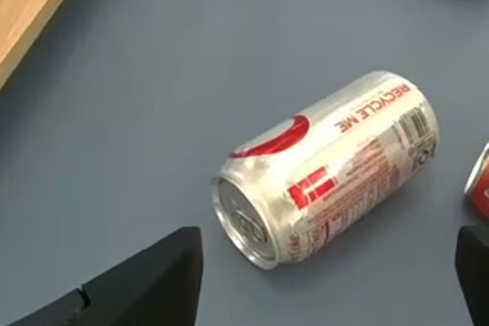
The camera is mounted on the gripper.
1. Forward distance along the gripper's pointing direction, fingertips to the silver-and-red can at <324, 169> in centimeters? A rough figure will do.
12cm
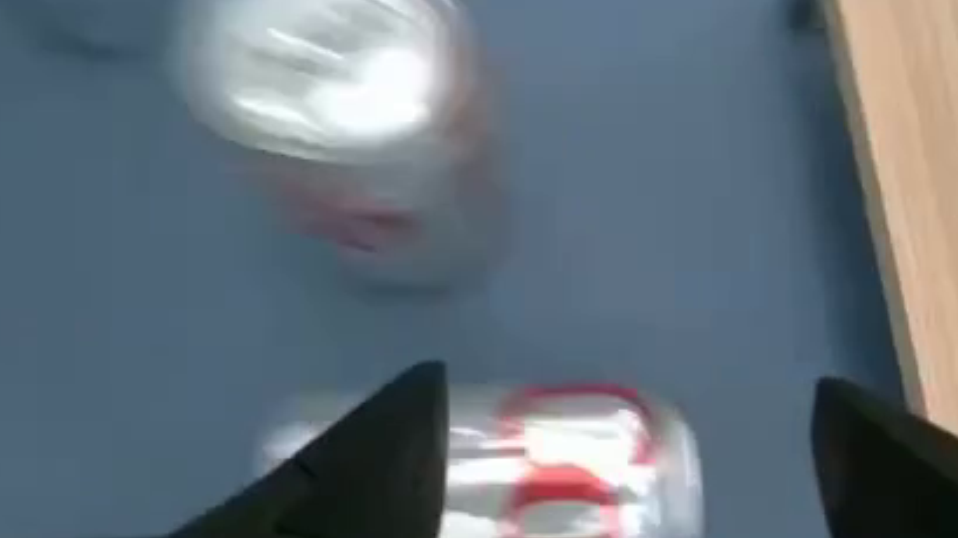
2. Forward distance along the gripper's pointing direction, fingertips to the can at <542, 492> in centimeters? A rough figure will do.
7cm
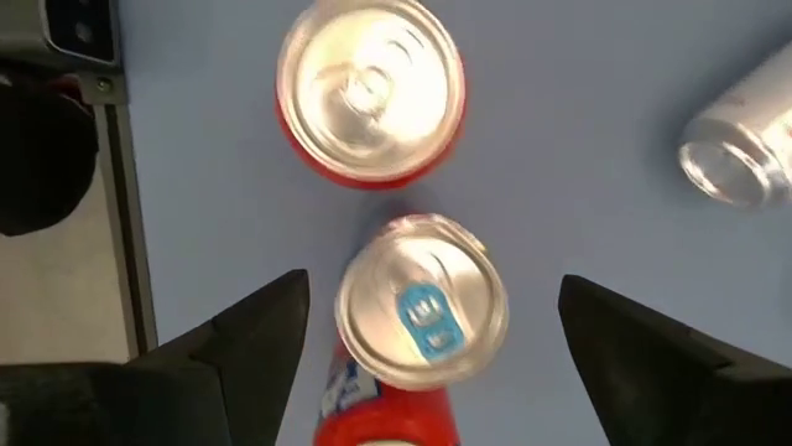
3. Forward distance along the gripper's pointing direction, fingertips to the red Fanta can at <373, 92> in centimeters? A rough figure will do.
4cm
